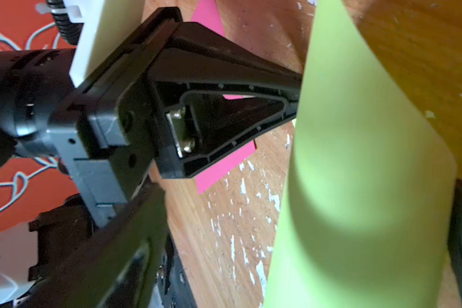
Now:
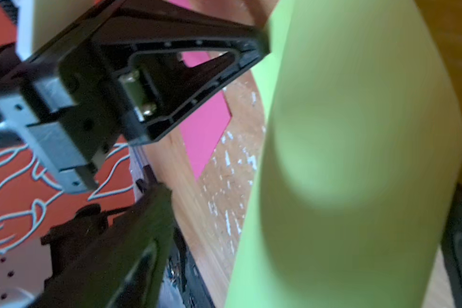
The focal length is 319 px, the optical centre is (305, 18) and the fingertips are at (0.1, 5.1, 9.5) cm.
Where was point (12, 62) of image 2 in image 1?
[58, 78]
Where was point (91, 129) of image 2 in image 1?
[134, 165]
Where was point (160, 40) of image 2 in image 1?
[214, 81]
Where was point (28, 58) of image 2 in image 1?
[81, 84]
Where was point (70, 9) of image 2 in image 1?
[121, 31]
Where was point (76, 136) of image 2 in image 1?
[120, 174]
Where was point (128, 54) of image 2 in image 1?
[181, 92]
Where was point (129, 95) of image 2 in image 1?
[173, 131]
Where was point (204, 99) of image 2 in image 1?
[245, 142]
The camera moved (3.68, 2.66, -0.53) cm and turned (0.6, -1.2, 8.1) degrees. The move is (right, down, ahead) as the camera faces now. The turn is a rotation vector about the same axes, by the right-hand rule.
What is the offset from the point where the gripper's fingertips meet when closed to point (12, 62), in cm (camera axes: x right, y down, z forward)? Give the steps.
Match in image 1: (58, 78)
Lens distortion: small
Corrected for the turn = (58, 78) rotated by (-0.6, 1.2, -8.1) degrees = (79, 114)
Parallax in x = 79 - 12 = 67 px
Pixels from centre = 79 - 305 = -226 px
Depth = (focal length · move right - pixels from centre · move ahead) / parallax = (319 · 3.68 - (-226) · (-0.53)) / 67 = (1173.92 - 119.78) / 67 = 1054.14 / 67 = 15.7 cm
Right of the camera ≈ -14.5 cm
Down from the camera ≈ 2.0 cm
From the fingertips = (right, down, depth) - fingertips = (-14.5, 2.0, 15.7) - (0.1, 5.1, 9.5) = (-14.6, -3.1, 6.2) cm
Would closing now pinch that exact spot? no
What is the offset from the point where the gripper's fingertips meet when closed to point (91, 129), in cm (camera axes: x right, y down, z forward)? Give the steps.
Match in image 1: (134, 165)
Lens distortion: small
Corrected for the turn = (134, 165) rotated by (-0.6, 1.2, -8.1) degrees = (164, 190)
Parallax in x = 164 - 91 = 73 px
Pixels from centre = 164 - 305 = -141 px
Depth = (focal length · move right - pixels from centre · move ahead) / parallax = (319 · 3.68 - (-141) · (-0.53)) / 73 = (1173.92 - 74.73) / 73 = 1099.19 / 73 = 15.1 cm
Right of the camera ≈ -10.1 cm
Down from the camera ≈ 4.9 cm
From the fingertips = (right, down, depth) - fingertips = (-10.1, 4.9, 15.1) - (0.1, 5.1, 9.5) = (-10.2, -0.2, 5.6) cm
Would closing now pinch that exact spot? no
